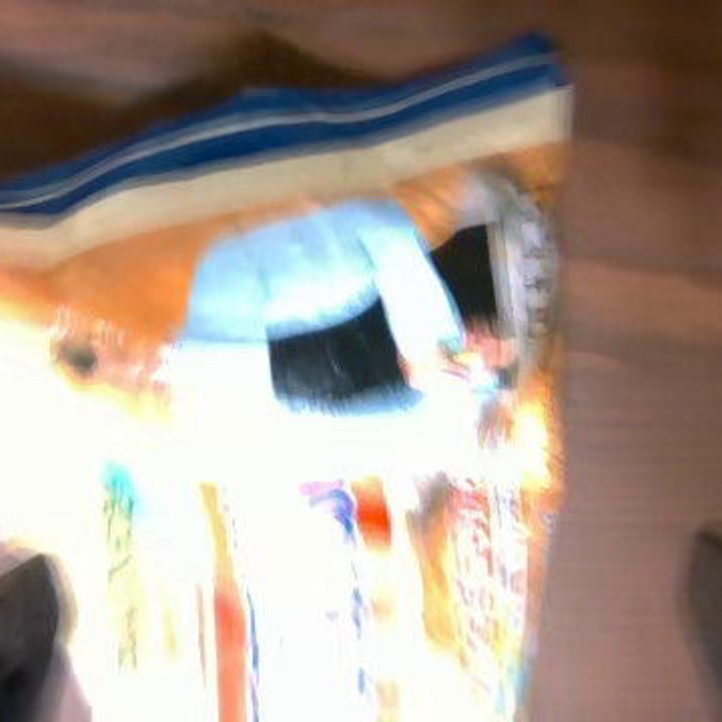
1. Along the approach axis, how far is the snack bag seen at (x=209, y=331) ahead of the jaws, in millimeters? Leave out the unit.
39
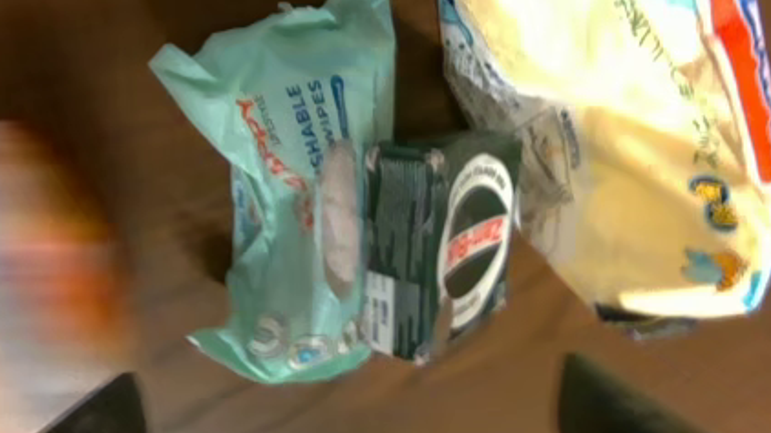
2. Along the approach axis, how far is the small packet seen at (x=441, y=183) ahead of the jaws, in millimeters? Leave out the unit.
81
